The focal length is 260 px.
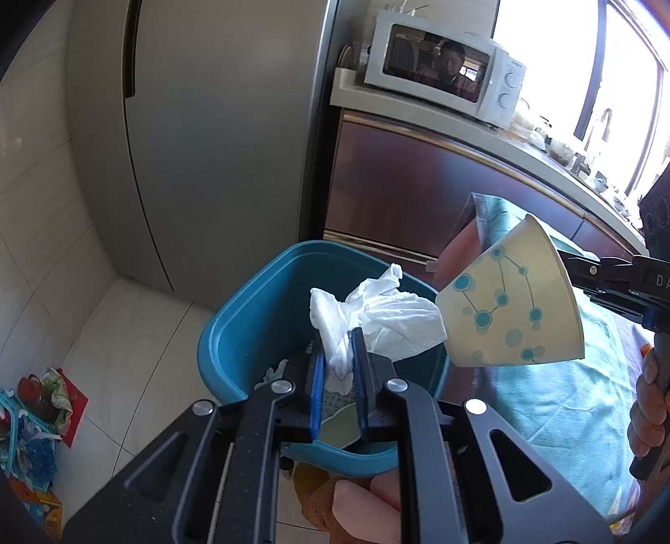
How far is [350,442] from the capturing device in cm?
23.7

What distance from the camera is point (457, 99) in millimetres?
528

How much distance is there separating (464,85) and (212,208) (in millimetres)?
733

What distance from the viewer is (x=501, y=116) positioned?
534 mm

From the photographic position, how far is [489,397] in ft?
0.450

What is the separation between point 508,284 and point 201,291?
2.893 feet

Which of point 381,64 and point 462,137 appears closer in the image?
point 462,137

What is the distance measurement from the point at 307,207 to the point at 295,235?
0.259 feet

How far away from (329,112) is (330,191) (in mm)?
190

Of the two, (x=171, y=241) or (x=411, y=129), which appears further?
(x=171, y=241)

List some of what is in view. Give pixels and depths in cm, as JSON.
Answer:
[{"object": "brown cabinet", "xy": [418, 184], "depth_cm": 53.8}, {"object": "white microwave", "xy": [444, 67], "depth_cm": 48.3}, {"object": "grey fridge", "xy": [201, 146], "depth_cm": 44.5}, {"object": "open teal trash bin", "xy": [234, 334], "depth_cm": 20.3}, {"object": "crumpled white tissue", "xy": [377, 314], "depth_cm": 12.7}]

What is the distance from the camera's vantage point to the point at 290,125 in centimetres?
40.4

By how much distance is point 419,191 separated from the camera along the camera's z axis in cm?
55.1

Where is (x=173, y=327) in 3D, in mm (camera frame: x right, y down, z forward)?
(-635, 224, 829)

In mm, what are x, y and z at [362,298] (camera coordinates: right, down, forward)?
(13, 15, 135)

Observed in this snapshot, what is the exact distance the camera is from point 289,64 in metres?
0.323

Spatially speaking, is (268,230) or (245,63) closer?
(245,63)

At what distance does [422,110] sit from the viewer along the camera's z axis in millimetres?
428
